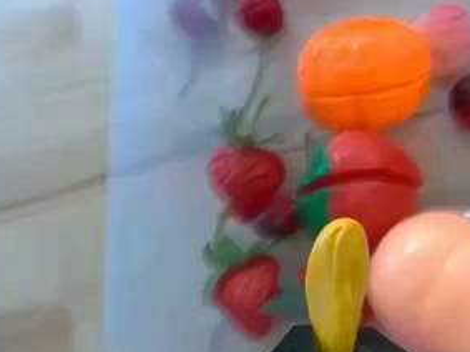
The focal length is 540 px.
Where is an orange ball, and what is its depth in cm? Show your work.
Position in the image: (366, 67)
Endpoints: (297, 76), (430, 70)
Size in pixels = sqrt((430 - 297)^2 + (76 - 70)^2) = 133 px
True size ≈ 5.0 cm
Depth = focal length * true size / size in pixels = 540 * 5.0 / 133 = 20.3 cm
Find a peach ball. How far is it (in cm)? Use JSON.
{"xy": [447, 276], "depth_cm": 17.4}
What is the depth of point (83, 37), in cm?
29.1
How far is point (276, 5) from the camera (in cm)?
24.2
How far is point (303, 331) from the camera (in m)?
0.103
